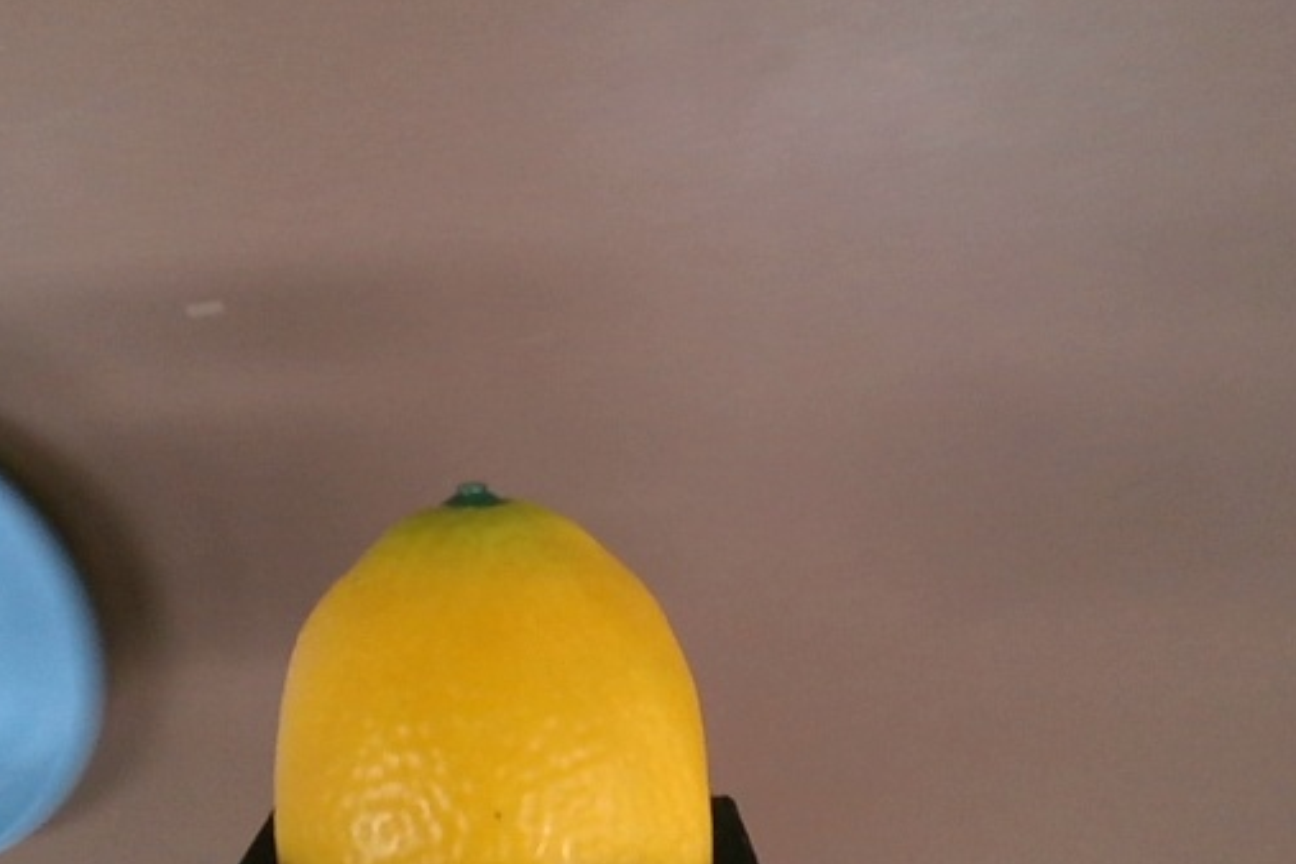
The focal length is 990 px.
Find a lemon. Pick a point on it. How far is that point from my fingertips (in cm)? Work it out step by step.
Where the fingertips would meet: at (506, 839), depth ≈ 16.4 cm
Lemon: at (494, 826), depth ≈ 11.3 cm
Ahead = object depth - fingertip depth = 11.3 - 16.4 = -5.1 cm
Right of the fingertips ≈ 0.2 cm
Down from the fingertips ≈ -2.0 cm
Straight-line distance = √(ahead² + right² + down²) = √((-5.1)² + 0.2² + (-2.0)²) = 5.5 cm
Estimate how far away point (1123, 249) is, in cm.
34.5
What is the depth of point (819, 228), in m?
0.34
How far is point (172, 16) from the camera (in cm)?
32.3
